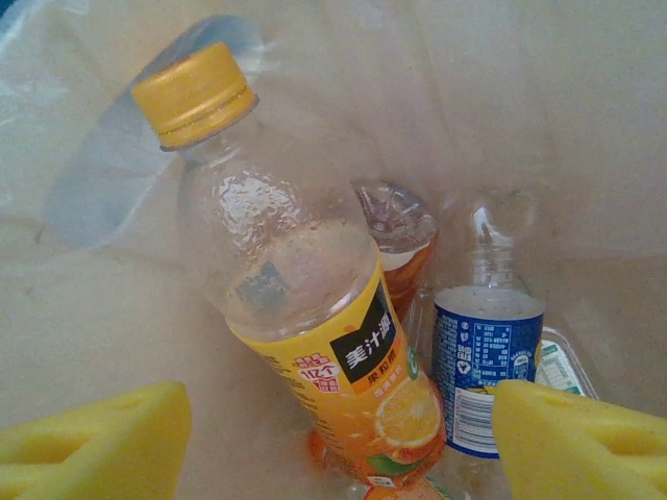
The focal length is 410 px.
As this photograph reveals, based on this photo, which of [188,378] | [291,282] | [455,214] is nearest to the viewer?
[291,282]

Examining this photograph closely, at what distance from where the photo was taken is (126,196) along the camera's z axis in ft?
0.420

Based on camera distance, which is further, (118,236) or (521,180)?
(521,180)

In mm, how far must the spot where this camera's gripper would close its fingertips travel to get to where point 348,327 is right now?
33

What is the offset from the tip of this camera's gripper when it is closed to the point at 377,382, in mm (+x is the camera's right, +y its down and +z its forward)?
(14, 12, 50)

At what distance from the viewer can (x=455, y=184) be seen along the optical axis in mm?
199

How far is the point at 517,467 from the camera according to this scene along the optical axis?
0.273ft

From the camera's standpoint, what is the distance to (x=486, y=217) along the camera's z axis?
0.206 meters

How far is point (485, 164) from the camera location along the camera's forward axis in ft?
0.587

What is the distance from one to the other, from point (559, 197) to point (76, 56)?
18.1cm

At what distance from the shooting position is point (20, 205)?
0.345 feet

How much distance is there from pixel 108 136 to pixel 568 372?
0.837 feet

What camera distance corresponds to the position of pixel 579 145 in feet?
0.480

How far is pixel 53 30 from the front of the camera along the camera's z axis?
0.298 feet

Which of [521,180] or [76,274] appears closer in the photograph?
[76,274]

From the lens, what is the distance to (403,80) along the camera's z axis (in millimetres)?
141

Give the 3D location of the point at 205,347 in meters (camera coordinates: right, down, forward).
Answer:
(-0.056, 0.043, 0.179)

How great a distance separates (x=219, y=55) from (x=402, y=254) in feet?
0.402

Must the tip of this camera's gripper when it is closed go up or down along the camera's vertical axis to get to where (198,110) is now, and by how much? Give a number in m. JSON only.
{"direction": "up", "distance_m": 0.067}

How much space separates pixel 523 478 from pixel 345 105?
126 mm

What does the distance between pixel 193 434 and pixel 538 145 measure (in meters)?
0.184

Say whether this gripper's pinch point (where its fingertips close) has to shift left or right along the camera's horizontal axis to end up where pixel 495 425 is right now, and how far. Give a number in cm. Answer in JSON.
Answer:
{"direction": "right", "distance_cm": 3.5}

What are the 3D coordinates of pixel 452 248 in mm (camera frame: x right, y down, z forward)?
(63, 0, 217)

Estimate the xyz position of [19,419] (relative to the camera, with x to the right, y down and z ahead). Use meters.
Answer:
(-0.088, 0.048, 0.114)

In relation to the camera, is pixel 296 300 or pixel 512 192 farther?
pixel 512 192

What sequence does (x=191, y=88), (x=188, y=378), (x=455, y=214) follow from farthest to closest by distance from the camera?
(x=455, y=214), (x=188, y=378), (x=191, y=88)

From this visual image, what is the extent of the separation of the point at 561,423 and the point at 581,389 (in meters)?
0.198
